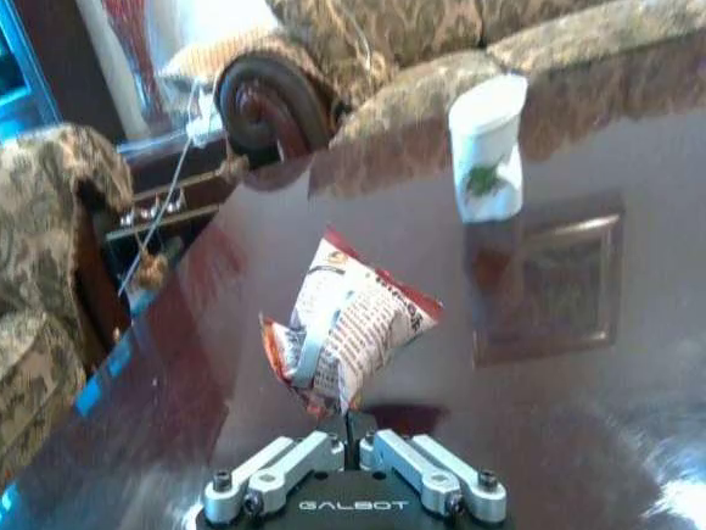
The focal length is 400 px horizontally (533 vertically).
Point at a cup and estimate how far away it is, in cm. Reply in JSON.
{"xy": [485, 113], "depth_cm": 32.7}
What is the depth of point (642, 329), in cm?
22.4
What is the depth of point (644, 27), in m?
0.926
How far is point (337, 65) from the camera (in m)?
1.210
